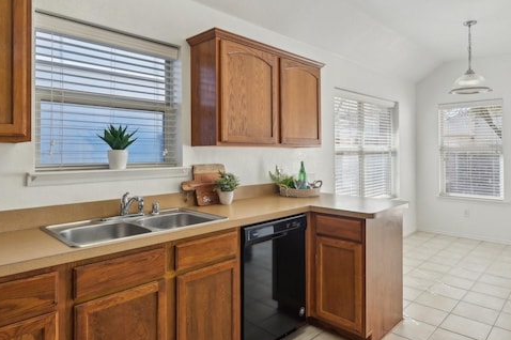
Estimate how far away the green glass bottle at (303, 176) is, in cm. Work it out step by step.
Edge pixels: (300, 161), (305, 189)
True size: about 25.1 cm
Apparent size = sqrt((305 - 300)^2 + (189 - 161)^2) = 28 px
Focal length: about 350 px
Depth = focal length * true size / apparent size = 350 * 25.1 / 28 = 313.8 cm
